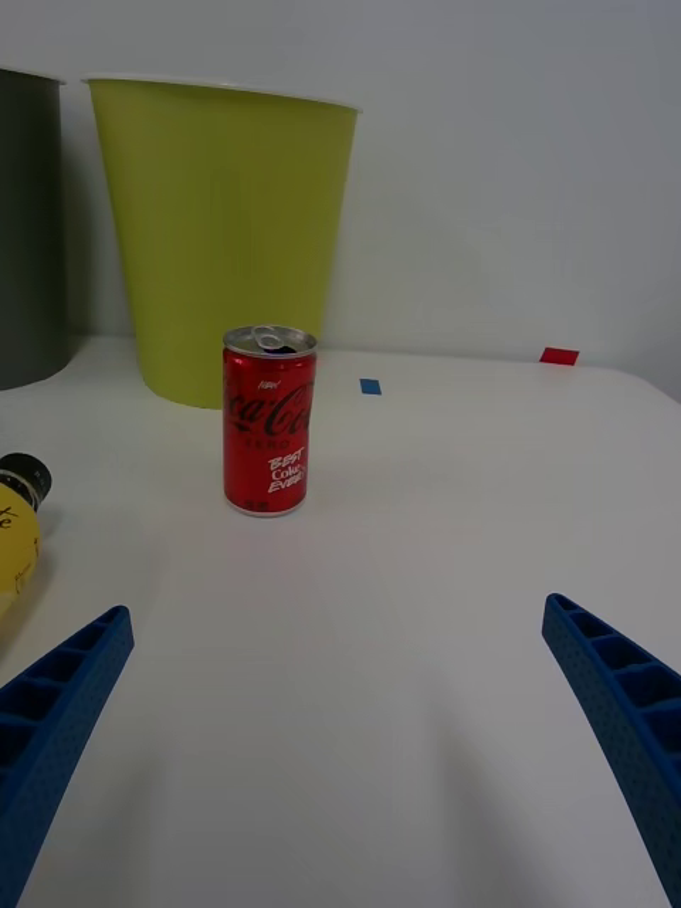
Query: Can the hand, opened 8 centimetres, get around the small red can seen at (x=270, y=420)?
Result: yep
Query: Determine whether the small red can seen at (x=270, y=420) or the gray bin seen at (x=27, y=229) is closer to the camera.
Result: small red can
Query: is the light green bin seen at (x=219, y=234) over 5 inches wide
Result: yep
